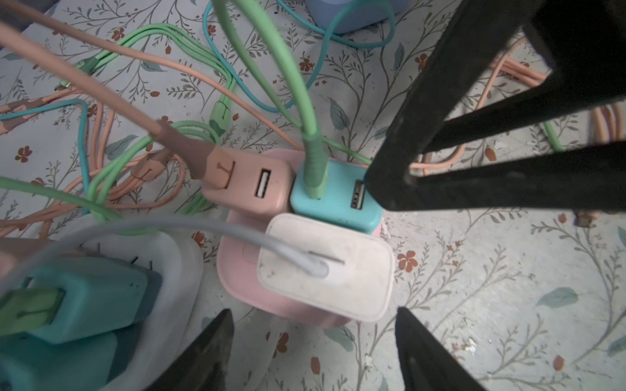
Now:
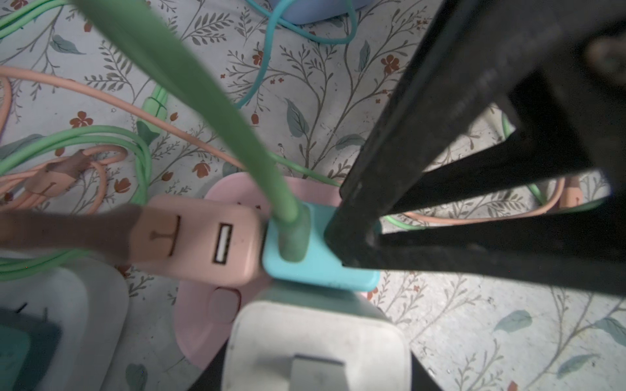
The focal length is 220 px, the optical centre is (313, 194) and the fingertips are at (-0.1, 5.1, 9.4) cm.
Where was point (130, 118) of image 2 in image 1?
[201, 120]
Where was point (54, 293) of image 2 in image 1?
[157, 250]
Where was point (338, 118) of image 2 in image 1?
[376, 112]
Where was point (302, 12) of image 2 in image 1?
[343, 22]
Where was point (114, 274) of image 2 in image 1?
[194, 243]
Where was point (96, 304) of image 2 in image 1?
[185, 261]
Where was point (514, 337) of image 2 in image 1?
[559, 313]
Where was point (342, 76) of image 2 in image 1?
[378, 75]
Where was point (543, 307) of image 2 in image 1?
[590, 285]
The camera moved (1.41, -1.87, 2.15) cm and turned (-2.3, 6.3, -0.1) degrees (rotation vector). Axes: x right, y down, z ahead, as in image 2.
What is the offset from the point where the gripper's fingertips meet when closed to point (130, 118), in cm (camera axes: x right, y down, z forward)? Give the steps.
Match in image 1: (201, 120)
Lens distortion: small
With the camera's turn undone = (201, 120) rotated by (2.3, -6.3, 0.1) degrees = (167, 104)
Parallax in x = 167 - 130 = 37 px
Pixels from centre = 167 - 313 = -146 px
Depth = (focal length * move right - pixels from centre * move ahead) / parallax = (220 * 1.41 - (-146) * 2.15) / 37 = (310.2 - (-313.9)) / 37 = 624.1 / 37 = 16.9 cm
Right of the camera: about -14.0 cm
Down from the camera: about -5.5 cm
From the fingertips = (right, down, depth) - fingertips = (-14.0, -5.5, 16.9) - (-0.1, 5.1, 9.4) = (-13.9, -10.6, 7.5) cm
Would closing now pinch that exact spot? no
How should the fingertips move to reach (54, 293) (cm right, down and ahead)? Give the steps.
Match in image 1: (157, 250)
Lens distortion: small
With the camera's turn undone = (157, 250) rotated by (2.3, -6.3, 0.1) degrees = (119, 245)
Parallax in x = 119 - 54 = 65 px
Pixels from centre = 119 - 313 = -194 px
Depth = (focal length * move right - pixels from centre * move ahead) / parallax = (220 * 1.41 - (-194) * 2.15) / 65 = (310.2 - (-417.1)) / 65 = 727.3 / 65 = 11.2 cm
Right of the camera: about -13.2 cm
Down from the camera: about 4.7 cm
From the fingertips = (right, down, depth) - fingertips = (-13.2, 4.7, 11.2) - (-0.1, 5.1, 9.4) = (-13.1, -0.4, 1.8) cm
Would closing now pinch that exact spot? no
